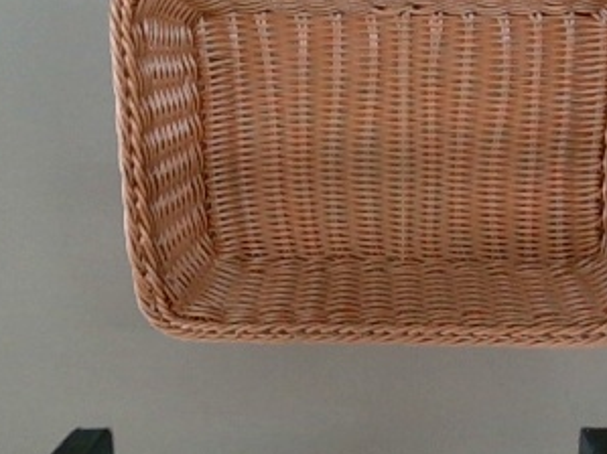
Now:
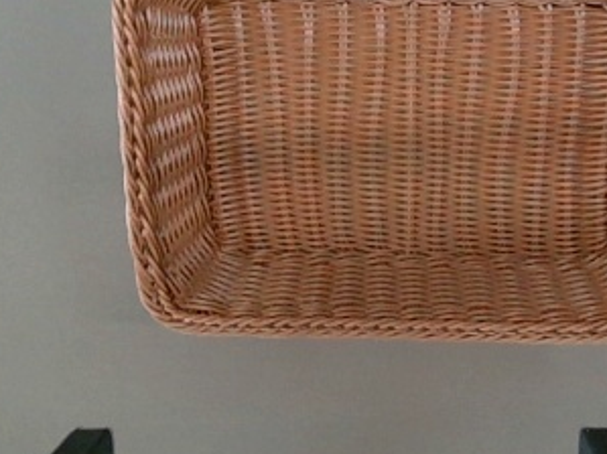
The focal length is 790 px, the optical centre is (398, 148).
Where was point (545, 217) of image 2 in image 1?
[537, 223]
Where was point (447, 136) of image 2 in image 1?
[440, 144]
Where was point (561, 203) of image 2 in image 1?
[553, 209]
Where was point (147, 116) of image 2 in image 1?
[144, 126]
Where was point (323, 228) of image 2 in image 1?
[319, 235]
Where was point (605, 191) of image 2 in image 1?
[597, 196]
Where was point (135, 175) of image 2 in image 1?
[132, 184]
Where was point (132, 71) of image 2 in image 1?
[130, 82]
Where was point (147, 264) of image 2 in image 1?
[145, 272]
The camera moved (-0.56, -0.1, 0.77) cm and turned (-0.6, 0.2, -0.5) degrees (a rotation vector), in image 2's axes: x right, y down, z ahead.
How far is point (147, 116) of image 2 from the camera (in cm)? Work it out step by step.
In image 1: (144, 126)
Lens distortion: small
Corrected for the turn = (144, 126) rotated by (0.6, -0.2, 0.5) degrees = (141, 115)
Parallax in x = 141 − 147 = -6 px, too small to triangulate
Depth ≈ 47.4 cm
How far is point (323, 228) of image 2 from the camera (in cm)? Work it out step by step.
In image 1: (319, 235)
Lens distortion: small
Corrected for the turn = (319, 235) rotated by (0.6, -0.2, 0.5) degrees = (316, 226)
Parallax in x = 316 − 323 = -7 px, too small to triangulate
Depth ≈ 54.1 cm
